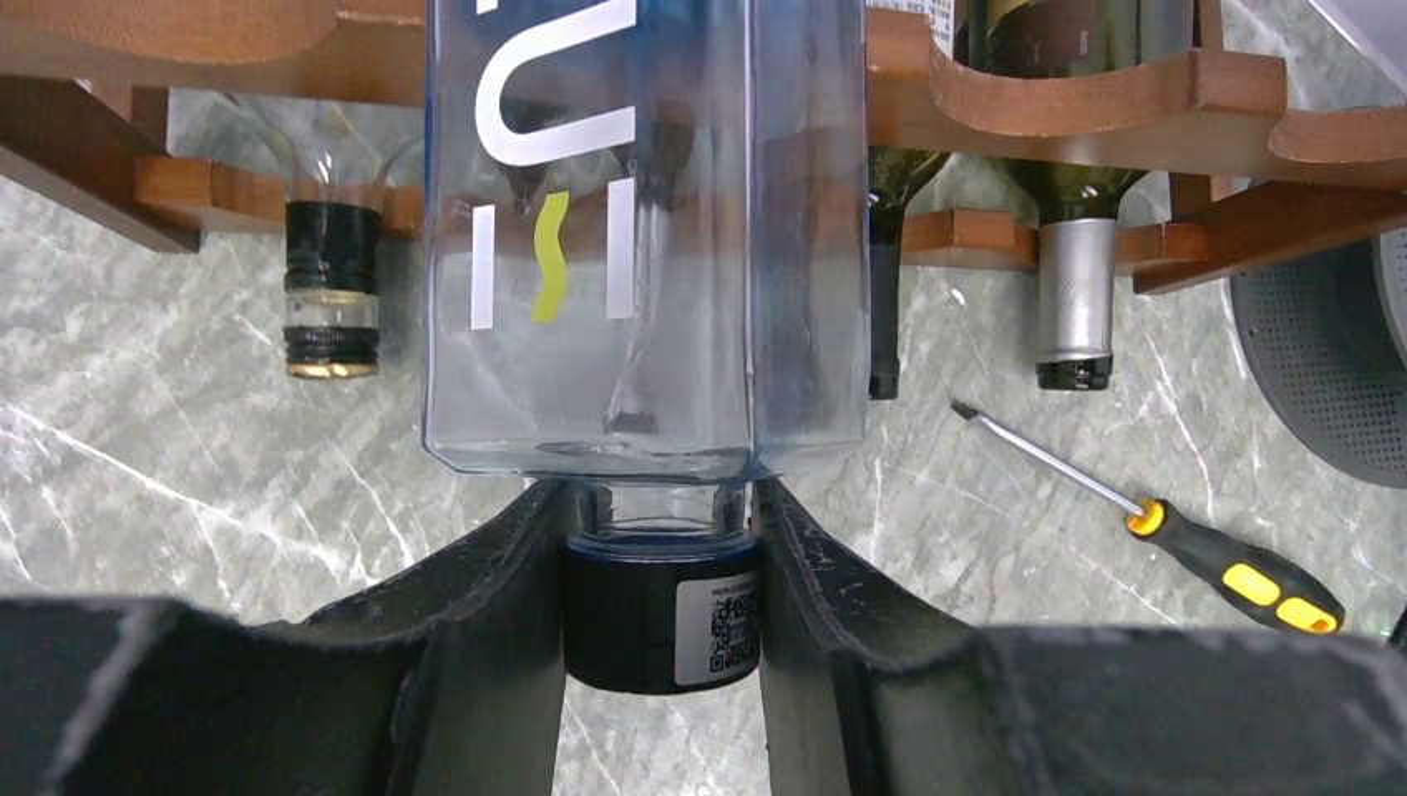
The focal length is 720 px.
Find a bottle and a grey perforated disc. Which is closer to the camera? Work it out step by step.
Bottle: at (647, 372), depth ≈ 9.8 cm
Grey perforated disc: at (1321, 305), depth ≈ 35.5 cm
Comparison: 9.8 < 35.5
Closer to the camera: bottle
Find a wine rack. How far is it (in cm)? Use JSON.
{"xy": [1188, 116], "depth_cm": 17.4}
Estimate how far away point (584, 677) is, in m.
0.110
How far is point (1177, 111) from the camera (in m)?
0.173
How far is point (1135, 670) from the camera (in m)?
0.033
